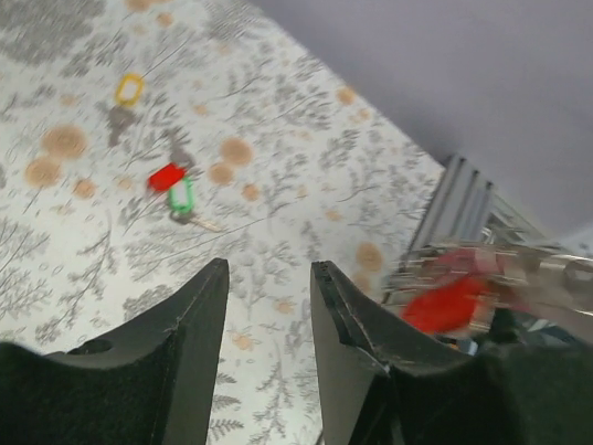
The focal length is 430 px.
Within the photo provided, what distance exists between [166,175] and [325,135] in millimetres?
236

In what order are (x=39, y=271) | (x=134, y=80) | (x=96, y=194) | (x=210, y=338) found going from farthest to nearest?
(x=134, y=80)
(x=96, y=194)
(x=39, y=271)
(x=210, y=338)

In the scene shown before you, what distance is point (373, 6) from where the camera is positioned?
23.98 inches

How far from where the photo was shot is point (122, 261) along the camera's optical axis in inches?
15.14

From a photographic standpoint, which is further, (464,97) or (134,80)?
(464,97)

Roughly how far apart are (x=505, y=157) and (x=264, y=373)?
1.647ft

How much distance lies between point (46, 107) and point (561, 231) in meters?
0.747

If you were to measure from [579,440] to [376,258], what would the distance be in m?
0.501

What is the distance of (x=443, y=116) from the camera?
0.670m

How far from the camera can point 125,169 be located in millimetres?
425

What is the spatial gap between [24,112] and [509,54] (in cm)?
58.4

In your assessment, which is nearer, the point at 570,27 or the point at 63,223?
the point at 63,223

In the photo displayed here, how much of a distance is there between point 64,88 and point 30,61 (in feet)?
0.150

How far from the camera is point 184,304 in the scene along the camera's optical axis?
0.327 ft

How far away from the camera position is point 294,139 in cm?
55.2

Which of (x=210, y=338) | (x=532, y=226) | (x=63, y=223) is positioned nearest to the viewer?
(x=210, y=338)

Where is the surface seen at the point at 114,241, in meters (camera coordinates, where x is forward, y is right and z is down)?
(0.389, -0.168, 0.017)

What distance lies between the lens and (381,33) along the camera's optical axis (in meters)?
0.630

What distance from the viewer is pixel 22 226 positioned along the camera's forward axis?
0.358 meters

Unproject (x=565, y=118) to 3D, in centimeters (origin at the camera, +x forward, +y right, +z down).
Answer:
(59.3, 36.6, -14.1)

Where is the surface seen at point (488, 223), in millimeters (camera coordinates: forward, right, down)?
(662, 291, 2)

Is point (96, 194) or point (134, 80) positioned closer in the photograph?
point (96, 194)

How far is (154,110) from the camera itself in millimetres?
473
